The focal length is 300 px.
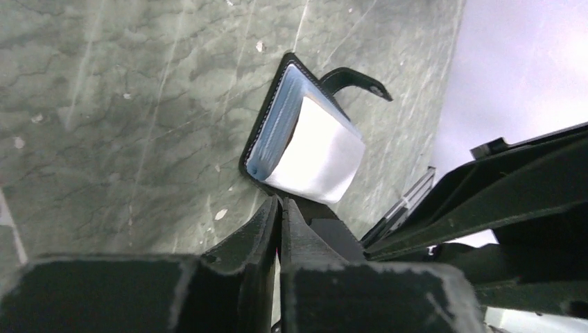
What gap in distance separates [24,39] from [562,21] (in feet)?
2.123

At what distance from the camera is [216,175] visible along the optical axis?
0.161 metres

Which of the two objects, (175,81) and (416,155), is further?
(416,155)

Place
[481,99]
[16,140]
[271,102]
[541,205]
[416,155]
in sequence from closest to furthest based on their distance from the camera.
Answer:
[16,140]
[541,205]
[271,102]
[416,155]
[481,99]

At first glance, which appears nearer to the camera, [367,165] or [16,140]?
[16,140]

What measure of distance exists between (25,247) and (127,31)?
0.083m

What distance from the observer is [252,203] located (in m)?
0.192

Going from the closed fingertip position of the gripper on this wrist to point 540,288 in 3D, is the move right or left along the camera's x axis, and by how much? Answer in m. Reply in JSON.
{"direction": "right", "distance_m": 0.107}

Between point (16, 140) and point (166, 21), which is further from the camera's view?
point (166, 21)

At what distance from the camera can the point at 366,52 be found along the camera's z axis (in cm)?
25.7

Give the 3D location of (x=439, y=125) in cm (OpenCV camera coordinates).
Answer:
(29.7, -8.6, 60.6)

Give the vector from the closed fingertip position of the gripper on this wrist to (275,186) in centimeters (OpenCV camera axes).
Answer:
(-0.5, -0.6, 3.9)

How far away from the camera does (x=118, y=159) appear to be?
0.386 feet

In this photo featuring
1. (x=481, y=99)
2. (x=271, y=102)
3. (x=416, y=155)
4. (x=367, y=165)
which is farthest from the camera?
(x=481, y=99)

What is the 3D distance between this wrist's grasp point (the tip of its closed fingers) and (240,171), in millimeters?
39

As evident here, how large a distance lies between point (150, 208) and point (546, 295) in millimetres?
171

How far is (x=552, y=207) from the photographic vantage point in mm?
114

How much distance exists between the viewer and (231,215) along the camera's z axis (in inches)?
7.05

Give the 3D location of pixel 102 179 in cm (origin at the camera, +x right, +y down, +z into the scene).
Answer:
(-7.4, 0.4, 11.5)

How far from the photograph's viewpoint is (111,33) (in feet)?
0.341

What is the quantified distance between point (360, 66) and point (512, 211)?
172 mm

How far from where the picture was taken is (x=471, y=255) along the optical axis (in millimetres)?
171

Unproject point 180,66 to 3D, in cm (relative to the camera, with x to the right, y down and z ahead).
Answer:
(-4.8, -4.4, 12.8)

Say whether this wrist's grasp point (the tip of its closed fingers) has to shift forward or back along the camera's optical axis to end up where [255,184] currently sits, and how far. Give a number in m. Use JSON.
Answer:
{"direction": "forward", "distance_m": 0.037}

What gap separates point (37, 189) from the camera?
0.326ft

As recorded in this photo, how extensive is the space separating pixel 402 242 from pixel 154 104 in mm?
133

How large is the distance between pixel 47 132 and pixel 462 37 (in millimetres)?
635
